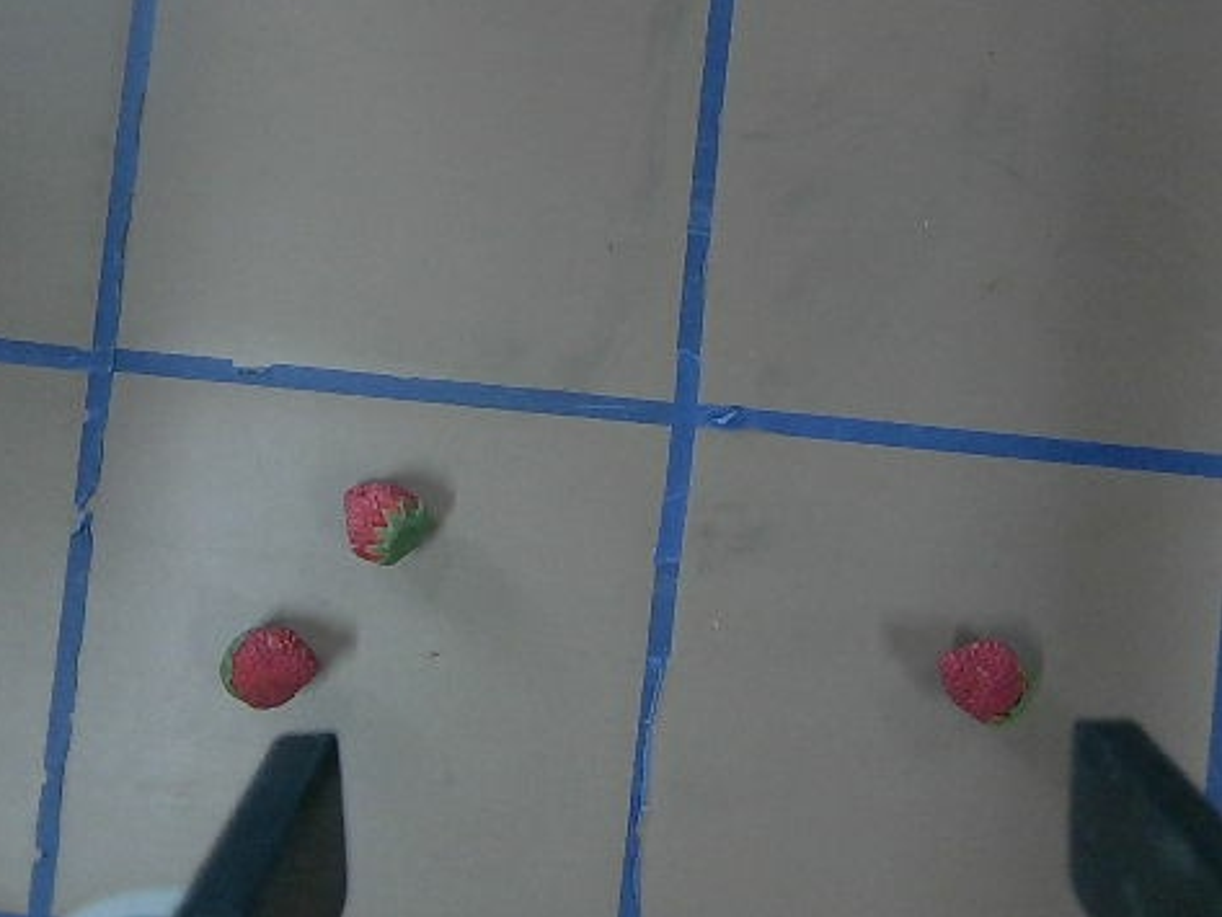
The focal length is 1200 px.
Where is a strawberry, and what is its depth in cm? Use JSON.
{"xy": [269, 662], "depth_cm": 47.5}
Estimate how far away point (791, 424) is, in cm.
50.2
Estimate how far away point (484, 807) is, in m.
0.50
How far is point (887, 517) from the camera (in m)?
0.50
